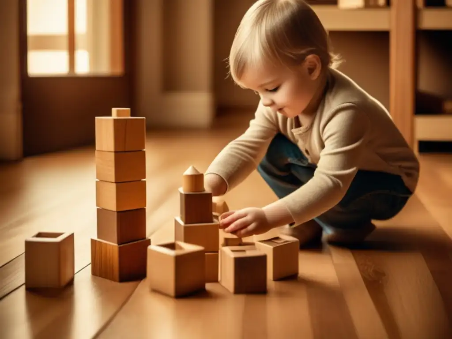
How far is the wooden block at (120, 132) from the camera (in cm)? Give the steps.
Endpoints: (95, 134), (145, 134)
Real span ≈ 7.5 cm
Span in pixels = 145 − 95 = 50 px
Focal length ≈ 1010 px
Depth = focal length × real span / span in pixels = 1010 × 7.5 / 50 = 151.5 cm
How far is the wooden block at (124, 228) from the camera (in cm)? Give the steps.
Endpoints: (96, 226), (146, 226)
Real span ≈ 7.5 cm
Span in pixels = 146 − 96 = 50 px
Depth = focal length × real span / span in pixels = 1010 × 7.5 / 50 = 151.5 cm
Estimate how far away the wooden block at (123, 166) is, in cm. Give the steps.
Endpoints: (95, 166), (145, 166)
Real span ≈ 7.5 cm
Span in pixels = 145 − 95 = 50 px
Depth = focal length × real span / span in pixels = 1010 × 7.5 / 50 = 151.5 cm
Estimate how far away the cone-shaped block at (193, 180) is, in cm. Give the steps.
Endpoints: (192, 165), (192, 192)
Real span ≈ 4.1 cm
Span in pixels = 192 − 165 = 27 px
Depth = focal length × real span / span in pixels = 1010 × 4.1 / 27 = 153.4 cm
